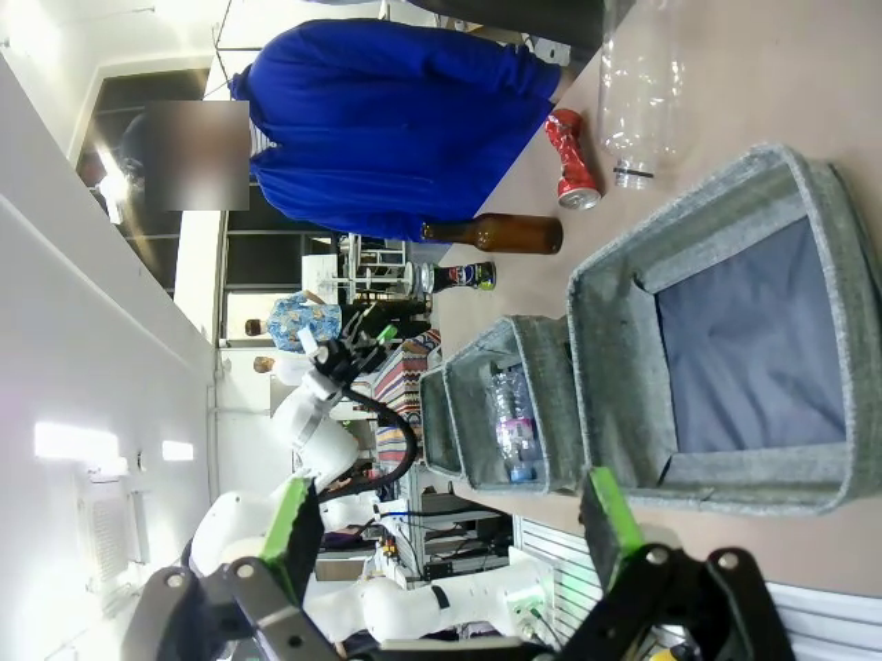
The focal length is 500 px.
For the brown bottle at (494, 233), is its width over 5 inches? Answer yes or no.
no

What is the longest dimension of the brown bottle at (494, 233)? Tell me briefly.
From one end to the other, the brown bottle at (494, 233) is roughly 7.6 inches.

